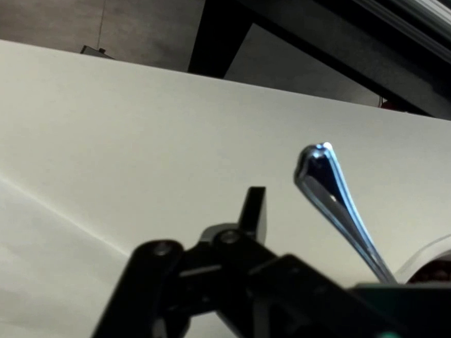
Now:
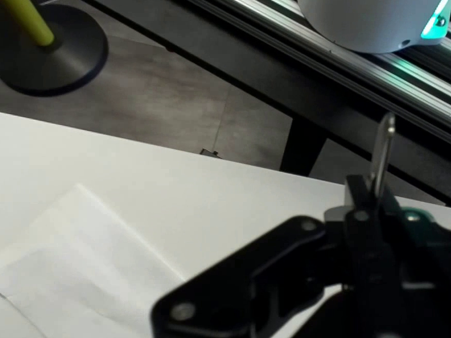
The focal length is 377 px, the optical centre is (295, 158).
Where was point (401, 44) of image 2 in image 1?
out of view
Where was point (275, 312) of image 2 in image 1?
on the gripper
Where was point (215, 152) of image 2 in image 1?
[102, 50]
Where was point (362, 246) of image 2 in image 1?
on the gripper
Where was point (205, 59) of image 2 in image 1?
out of view
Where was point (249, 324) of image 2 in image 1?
on the gripper
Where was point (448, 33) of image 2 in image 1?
out of view
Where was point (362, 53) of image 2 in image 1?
out of view
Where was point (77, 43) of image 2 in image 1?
out of view
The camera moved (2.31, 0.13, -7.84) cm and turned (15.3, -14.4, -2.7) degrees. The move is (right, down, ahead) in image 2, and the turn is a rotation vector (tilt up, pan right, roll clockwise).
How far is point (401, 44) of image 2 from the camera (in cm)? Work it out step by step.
Same point in image 1: out of view, so can't triangulate
Depth ≈ 37.6 cm
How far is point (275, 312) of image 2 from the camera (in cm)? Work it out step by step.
Same point in image 1: it moves with the camera, so can't triangulate
Depth ≈ 10.7 cm
